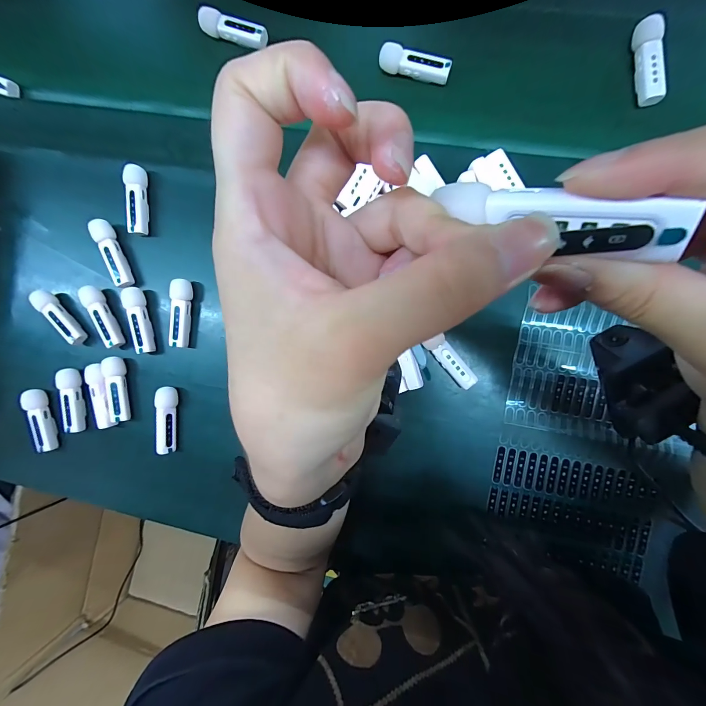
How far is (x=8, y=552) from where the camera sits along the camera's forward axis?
0.448 m

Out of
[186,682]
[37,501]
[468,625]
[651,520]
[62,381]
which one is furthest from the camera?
[37,501]

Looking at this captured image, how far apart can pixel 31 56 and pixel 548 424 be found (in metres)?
0.966

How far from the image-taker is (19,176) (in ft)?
1.107

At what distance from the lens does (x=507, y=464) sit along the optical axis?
28.1 cm

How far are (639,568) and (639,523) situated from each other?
0.038 meters

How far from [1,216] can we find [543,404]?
1.894 feet

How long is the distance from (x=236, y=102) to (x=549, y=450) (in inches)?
12.49

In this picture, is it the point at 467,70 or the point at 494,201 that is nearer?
the point at 494,201

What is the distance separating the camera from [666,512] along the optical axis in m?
0.260

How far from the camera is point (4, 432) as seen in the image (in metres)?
0.388

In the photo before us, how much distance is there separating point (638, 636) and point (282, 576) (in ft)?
0.651

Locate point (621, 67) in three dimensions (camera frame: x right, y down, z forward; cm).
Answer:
(23.2, -24.6, 27.4)

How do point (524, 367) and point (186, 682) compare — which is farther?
point (524, 367)

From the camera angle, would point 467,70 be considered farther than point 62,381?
No

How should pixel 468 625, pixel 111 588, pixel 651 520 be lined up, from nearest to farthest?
pixel 468 625
pixel 651 520
pixel 111 588

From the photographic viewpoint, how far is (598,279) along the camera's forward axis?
8.3 cm

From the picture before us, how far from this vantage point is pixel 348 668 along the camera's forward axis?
0.160m

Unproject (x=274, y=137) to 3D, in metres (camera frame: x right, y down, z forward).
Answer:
(-0.021, -0.057, 0.085)

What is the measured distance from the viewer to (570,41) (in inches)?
10.54

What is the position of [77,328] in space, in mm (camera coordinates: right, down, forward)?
(-280, -25, 325)

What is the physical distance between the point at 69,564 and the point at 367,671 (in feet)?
2.212

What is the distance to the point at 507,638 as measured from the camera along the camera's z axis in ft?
0.521
